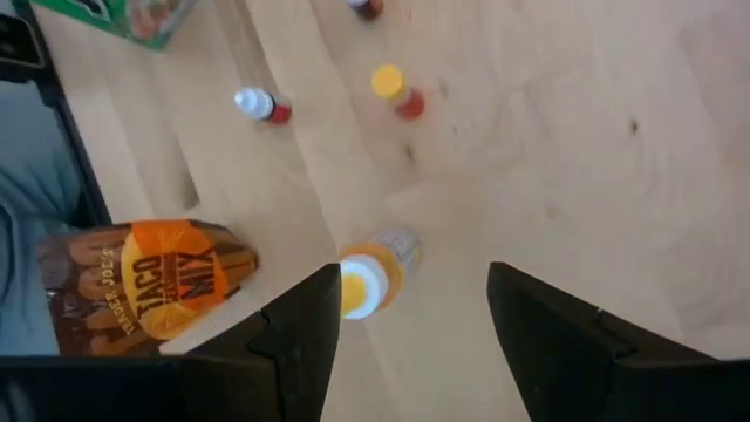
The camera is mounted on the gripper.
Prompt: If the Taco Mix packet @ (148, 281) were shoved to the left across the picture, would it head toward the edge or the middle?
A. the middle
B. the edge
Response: B

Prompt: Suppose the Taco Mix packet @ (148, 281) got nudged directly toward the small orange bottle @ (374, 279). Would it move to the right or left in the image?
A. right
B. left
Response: A

